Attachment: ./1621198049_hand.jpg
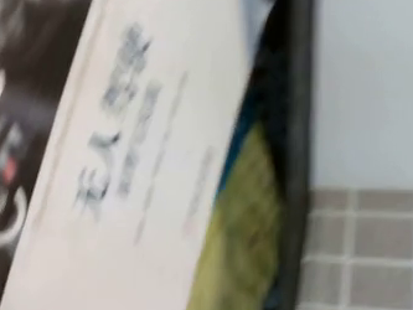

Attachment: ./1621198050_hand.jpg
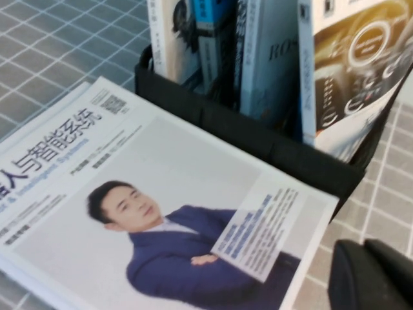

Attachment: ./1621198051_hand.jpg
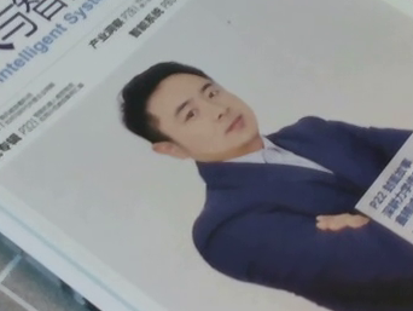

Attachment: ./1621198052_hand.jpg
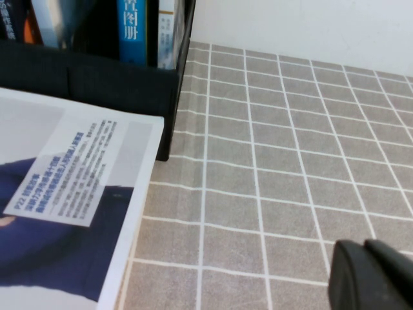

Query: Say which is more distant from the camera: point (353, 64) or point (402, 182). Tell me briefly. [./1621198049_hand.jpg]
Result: Point (402, 182), I'd say.
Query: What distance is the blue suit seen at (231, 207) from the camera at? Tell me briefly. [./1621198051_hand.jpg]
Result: Depth: 32.0 centimetres.
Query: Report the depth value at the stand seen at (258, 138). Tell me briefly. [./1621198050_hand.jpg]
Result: Depth: 39.2 centimetres.
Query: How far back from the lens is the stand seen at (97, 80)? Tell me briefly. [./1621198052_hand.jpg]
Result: Around 31.2 centimetres.
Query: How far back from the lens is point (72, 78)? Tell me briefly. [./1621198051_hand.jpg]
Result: 35.1 centimetres from the camera.
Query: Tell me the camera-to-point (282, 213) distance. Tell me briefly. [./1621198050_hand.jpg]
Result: Estimated at 37.1 centimetres.
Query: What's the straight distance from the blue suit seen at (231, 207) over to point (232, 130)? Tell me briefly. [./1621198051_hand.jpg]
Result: Estimated: 4.1 centimetres.
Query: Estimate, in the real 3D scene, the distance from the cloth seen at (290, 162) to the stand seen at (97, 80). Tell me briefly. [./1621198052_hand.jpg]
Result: Around 20.4 centimetres.
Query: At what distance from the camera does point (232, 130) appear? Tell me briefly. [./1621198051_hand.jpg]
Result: Roughly 34.2 centimetres.
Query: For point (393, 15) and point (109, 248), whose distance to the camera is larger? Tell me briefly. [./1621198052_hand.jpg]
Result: point (393, 15)
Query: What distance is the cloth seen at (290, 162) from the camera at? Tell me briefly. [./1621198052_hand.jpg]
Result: Looks like 39.9 centimetres.
